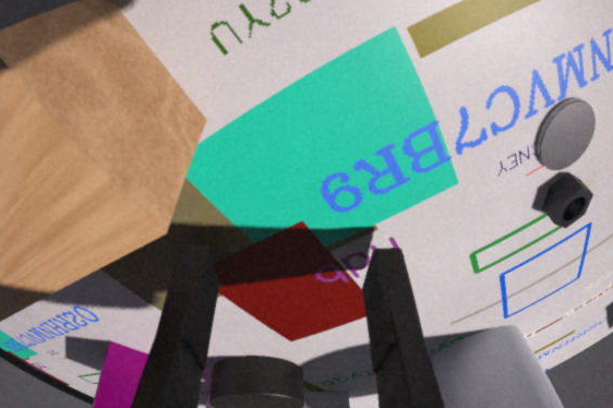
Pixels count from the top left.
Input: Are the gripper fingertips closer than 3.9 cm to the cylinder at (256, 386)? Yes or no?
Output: no
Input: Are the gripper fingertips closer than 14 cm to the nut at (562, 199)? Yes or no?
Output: yes
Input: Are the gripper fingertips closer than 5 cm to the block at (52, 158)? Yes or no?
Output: no
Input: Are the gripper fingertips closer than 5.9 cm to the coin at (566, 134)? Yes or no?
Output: no
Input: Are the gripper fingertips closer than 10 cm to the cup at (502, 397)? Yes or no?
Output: no
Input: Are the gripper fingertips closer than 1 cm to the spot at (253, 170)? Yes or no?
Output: no
